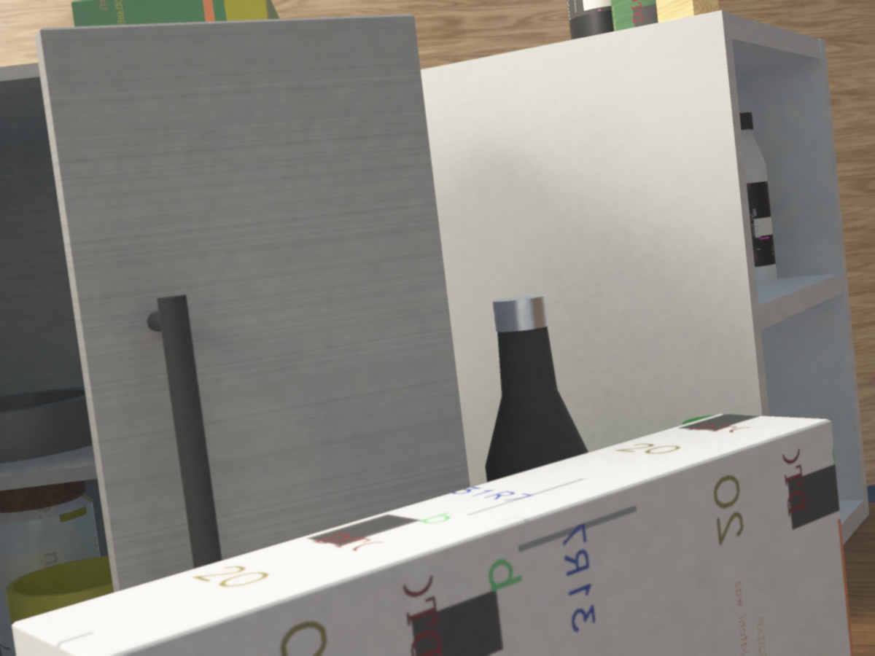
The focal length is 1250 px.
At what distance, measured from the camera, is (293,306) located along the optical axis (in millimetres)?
520

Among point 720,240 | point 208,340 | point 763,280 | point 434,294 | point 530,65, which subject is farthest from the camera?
point 763,280

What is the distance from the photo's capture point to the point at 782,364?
1033mm

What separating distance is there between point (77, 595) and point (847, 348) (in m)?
0.652

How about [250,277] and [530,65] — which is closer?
[250,277]

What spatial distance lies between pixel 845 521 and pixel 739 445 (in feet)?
1.872

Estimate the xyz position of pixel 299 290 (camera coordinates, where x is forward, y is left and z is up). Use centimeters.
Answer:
(52.0, 5.8, 1.6)

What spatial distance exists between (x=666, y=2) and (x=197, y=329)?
48.9cm

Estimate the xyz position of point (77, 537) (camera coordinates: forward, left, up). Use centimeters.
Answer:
(72.4, 20.9, -12.2)

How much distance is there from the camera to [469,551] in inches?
13.99

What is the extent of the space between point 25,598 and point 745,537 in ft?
1.185

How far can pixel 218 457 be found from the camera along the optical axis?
507 millimetres

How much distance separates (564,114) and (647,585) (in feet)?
1.595

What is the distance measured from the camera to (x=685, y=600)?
415 millimetres

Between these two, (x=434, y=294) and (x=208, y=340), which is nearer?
(x=208, y=340)

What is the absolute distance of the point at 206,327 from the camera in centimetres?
50.4

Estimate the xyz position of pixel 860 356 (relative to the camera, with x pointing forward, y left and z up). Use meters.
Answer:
(4.266, -1.448, -0.099)

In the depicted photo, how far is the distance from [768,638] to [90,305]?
28.2cm

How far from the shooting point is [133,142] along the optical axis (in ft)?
1.607

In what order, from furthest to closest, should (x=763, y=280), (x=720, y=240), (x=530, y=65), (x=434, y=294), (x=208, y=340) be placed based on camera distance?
(x=763, y=280)
(x=530, y=65)
(x=720, y=240)
(x=434, y=294)
(x=208, y=340)

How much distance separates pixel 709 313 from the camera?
0.800 m

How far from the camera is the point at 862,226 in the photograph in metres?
4.242
